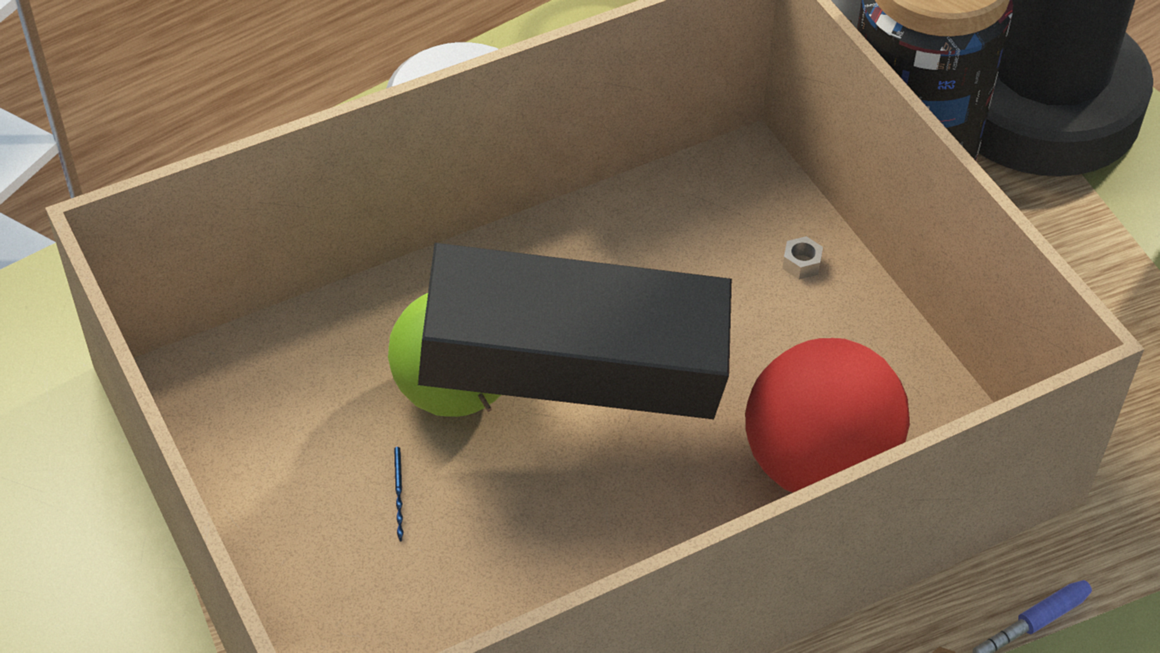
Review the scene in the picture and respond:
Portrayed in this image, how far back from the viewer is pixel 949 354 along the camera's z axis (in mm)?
992

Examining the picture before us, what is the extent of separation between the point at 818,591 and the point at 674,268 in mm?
229

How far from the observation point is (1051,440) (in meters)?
0.868

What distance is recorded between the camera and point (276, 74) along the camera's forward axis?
2.270 meters

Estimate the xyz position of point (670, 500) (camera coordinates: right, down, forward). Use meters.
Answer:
(0.044, 0.084, 0.933)

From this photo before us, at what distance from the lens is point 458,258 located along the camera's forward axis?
88.8 centimetres

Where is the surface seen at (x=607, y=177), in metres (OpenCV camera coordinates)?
(0.015, -0.082, 1.067)

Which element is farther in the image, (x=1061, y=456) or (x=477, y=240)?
(x=477, y=240)

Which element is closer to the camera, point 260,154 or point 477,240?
point 260,154

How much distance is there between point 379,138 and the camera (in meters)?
0.957

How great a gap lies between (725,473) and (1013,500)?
139 millimetres

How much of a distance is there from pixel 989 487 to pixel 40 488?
1.482 feet

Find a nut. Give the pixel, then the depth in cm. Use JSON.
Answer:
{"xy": [802, 249], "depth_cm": 103.0}

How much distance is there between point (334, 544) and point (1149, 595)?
15.14 inches

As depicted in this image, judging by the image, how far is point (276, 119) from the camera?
7.291 ft

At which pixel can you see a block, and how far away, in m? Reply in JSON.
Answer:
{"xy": [576, 331], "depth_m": 0.874}

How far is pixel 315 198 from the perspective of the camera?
38.00 inches

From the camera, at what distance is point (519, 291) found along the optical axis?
2.896 feet

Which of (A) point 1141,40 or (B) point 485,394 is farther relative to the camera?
(A) point 1141,40
